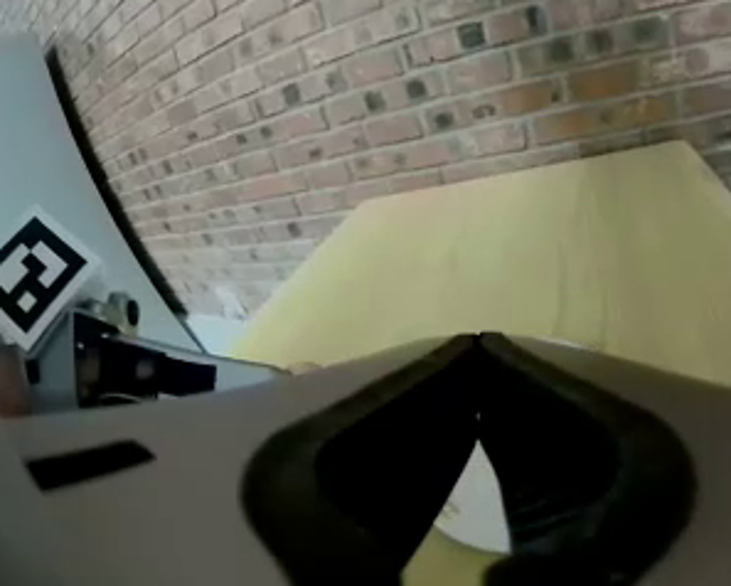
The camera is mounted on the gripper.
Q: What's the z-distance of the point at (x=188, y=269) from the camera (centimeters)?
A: 134.3
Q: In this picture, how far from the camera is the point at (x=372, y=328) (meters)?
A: 0.419
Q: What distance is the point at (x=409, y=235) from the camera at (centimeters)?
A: 55.3
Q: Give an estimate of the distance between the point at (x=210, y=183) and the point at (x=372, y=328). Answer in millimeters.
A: 763
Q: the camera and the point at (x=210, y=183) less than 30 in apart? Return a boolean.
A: false
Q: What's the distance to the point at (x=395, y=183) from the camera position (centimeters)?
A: 70.5
